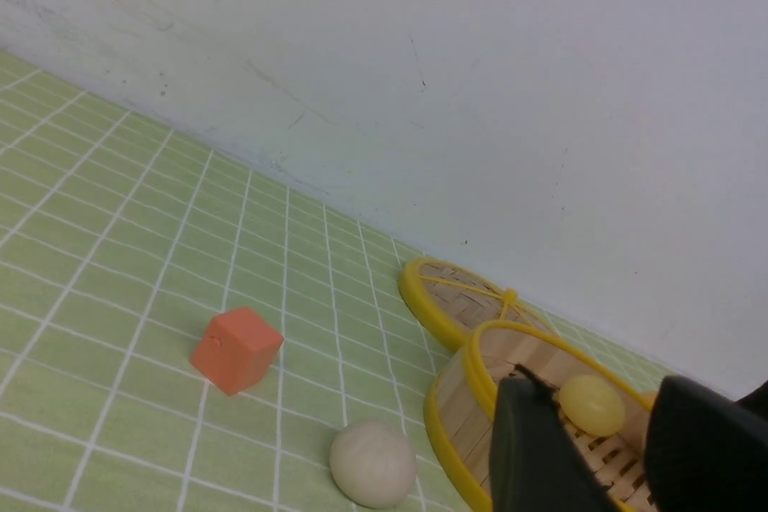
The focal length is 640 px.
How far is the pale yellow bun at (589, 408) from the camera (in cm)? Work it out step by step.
Physical size ≈ 4.3 cm
Endpoints: (574, 425), (611, 387)
Apparent size = sqrt((611 - 574)^2 + (425 - 387)^2) = 53 px
Depth = focal length * physical size / apparent size = 640 * 4.3 / 53 = 51.9 cm
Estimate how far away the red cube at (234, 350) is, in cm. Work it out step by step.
Physical size ≈ 4.8 cm
Endpoints: (210, 380), (262, 319)
Apparent size = sqrt((262 - 210)^2 + (380 - 319)^2) = 80 px
Depth = focal length * physical size / apparent size = 640 * 4.8 / 80 = 38.4 cm
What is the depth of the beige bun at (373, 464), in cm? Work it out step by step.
Physical size ≈ 5.1 cm
Endpoints: (329, 464), (417, 464)
Apparent size = 417 - 329 = 88 px
Depth = focal length * physical size / apparent size = 640 * 5.1 / 88 = 37.1 cm
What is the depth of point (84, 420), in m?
0.315
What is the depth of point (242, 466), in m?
0.345
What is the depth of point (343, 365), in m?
0.493
